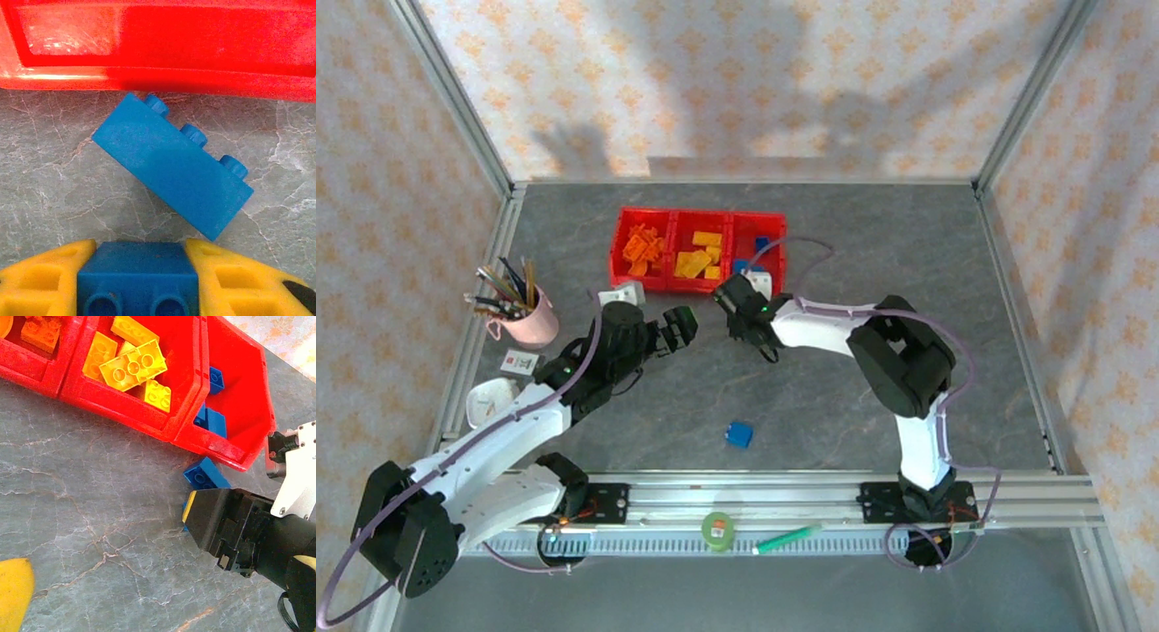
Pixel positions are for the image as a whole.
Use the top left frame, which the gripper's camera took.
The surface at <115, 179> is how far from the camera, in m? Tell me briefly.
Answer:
The distance between the lens and the surface at <115, 179> is 0.108 m.
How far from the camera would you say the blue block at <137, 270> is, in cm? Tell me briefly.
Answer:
From the viewpoint of this photo, the blue block at <137, 270> is 7.1 cm away.
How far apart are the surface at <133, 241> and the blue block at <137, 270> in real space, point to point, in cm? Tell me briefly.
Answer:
The surface at <133, 241> and the blue block at <137, 270> are 3.5 cm apart.
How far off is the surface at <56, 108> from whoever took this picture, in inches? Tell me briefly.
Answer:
In this image, the depth of the surface at <56, 108> is roughly 4.4 in.
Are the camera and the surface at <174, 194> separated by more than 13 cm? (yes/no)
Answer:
No.
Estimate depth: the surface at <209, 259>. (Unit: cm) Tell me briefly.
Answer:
The z-distance from the camera to the surface at <209, 259> is 7.6 cm.
